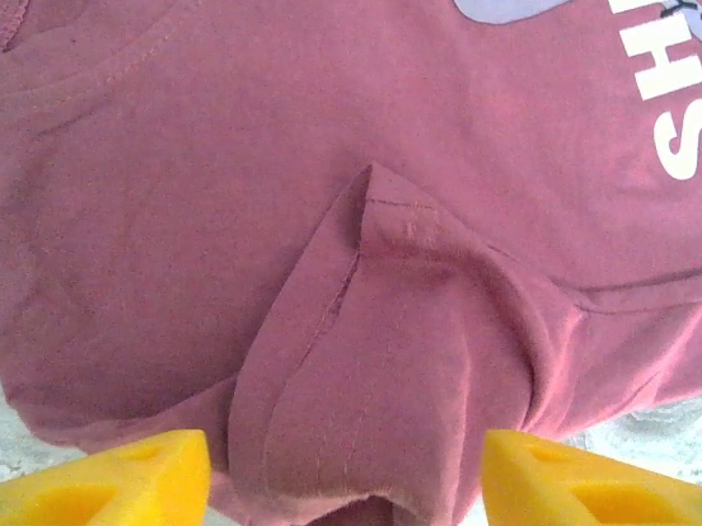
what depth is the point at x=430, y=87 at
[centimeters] About 16.8 cm.
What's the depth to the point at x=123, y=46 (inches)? It's 5.7 in away.
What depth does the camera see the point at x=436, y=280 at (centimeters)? Estimated at 14.9 cm.
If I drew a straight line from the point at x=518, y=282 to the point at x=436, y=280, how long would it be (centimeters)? roughly 2.4 cm
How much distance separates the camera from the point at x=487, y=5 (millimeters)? 175 mm from the camera.
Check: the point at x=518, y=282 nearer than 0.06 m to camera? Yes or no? No
